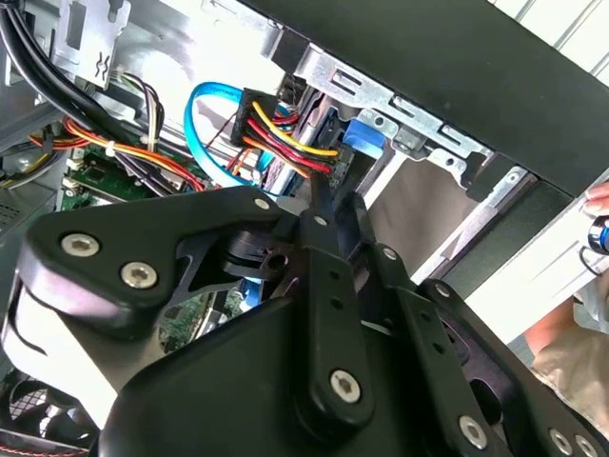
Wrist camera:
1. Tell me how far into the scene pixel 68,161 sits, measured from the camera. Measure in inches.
The depth is 11.8 in.
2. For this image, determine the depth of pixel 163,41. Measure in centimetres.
Roughly 27.9 cm from the viewpoint.
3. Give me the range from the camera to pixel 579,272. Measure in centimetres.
Around 39.1 cm.
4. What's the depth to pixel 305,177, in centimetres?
Maybe 17.1 cm.
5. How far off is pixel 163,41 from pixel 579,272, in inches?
Straight line: 17.7 in.
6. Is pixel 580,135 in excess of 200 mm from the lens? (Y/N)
N
